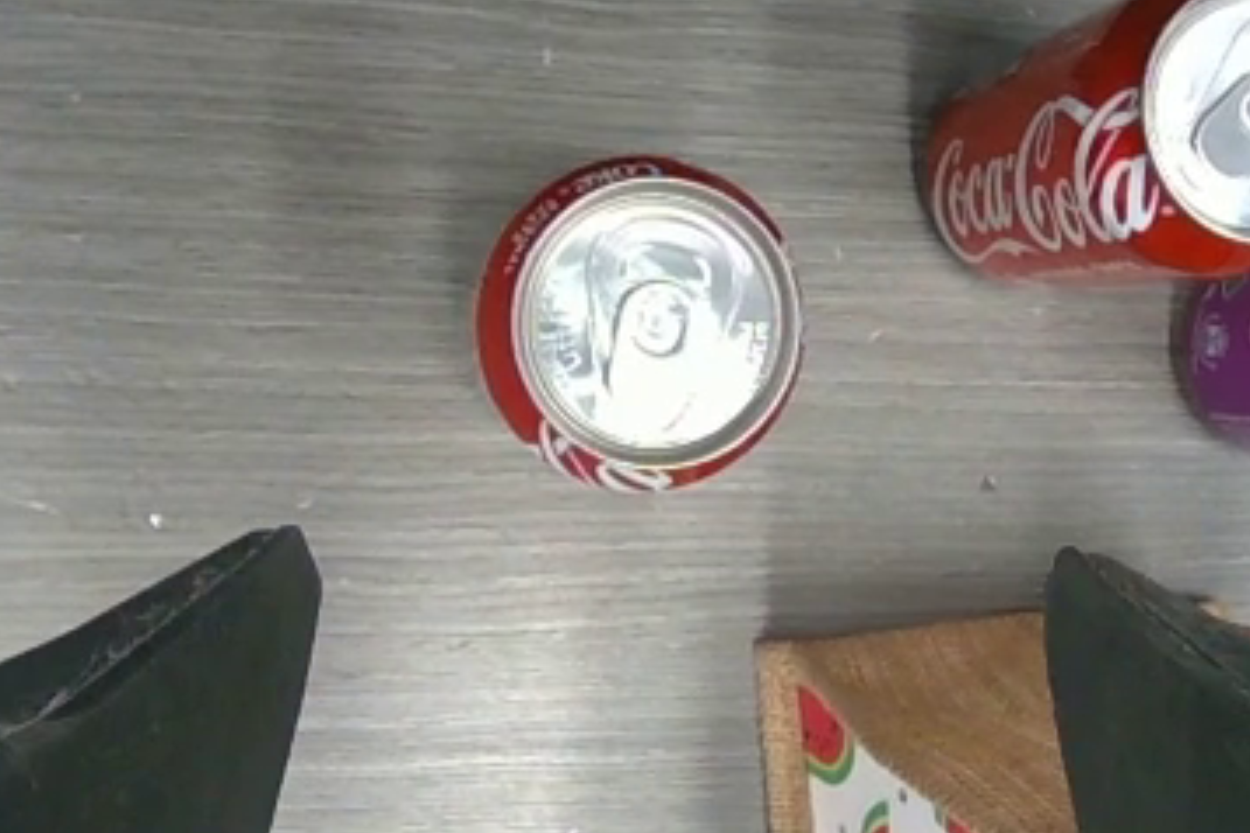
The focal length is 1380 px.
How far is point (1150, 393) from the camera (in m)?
0.399
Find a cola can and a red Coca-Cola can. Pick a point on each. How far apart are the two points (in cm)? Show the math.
Cola can: at (639, 292), depth ≈ 25.2 cm
Red Coca-Cola can: at (1181, 134), depth ≈ 27.2 cm
Difference in the image plane ≈ 11.2 cm
Depth difference = 27.2 - 25.2 = 2.0 cm
Distance = √(difference in the image plane² + depth difference²) = √(11.2² + 2.0²) = 11.4 cm
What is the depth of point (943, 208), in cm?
36.5
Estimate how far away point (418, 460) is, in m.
0.358
